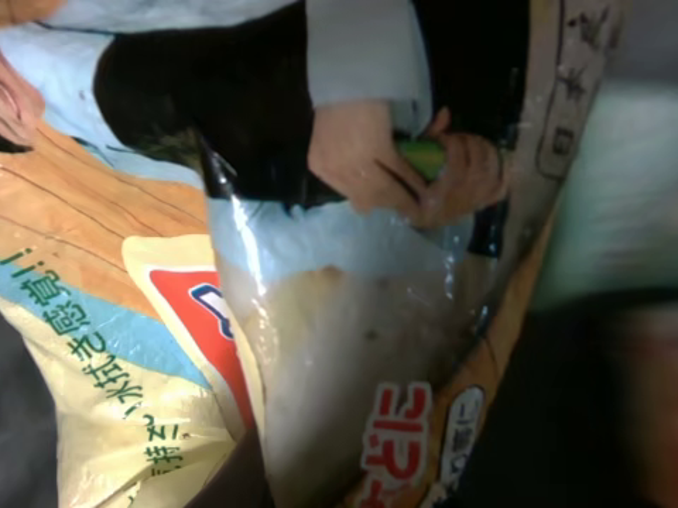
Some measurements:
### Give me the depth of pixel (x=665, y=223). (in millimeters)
160 millimeters

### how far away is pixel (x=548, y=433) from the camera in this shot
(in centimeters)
16.8 centimeters

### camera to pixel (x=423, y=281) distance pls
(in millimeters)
66 millimeters

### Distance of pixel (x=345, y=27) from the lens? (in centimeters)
6.6 centimeters

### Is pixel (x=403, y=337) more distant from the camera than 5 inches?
nope

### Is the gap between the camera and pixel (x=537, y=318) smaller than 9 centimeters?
nope

